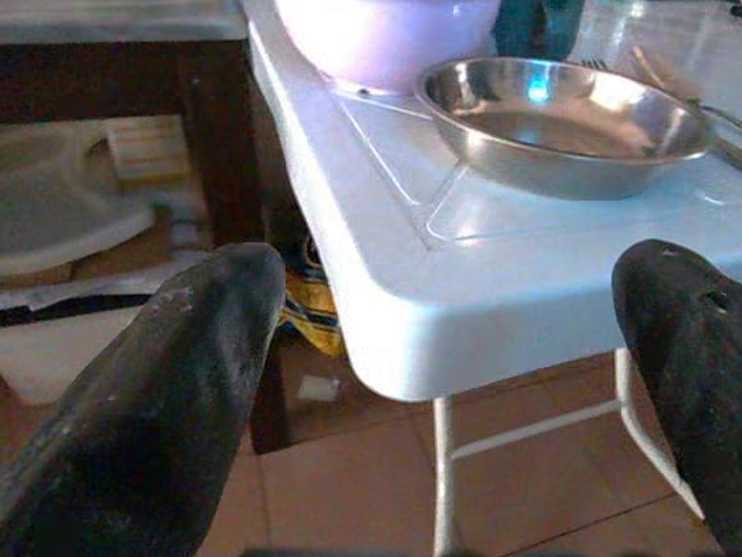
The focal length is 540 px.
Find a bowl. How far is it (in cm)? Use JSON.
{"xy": [369, 22], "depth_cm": 27.8}
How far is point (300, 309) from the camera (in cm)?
91.4
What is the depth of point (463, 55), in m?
0.307
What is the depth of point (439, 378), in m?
0.185
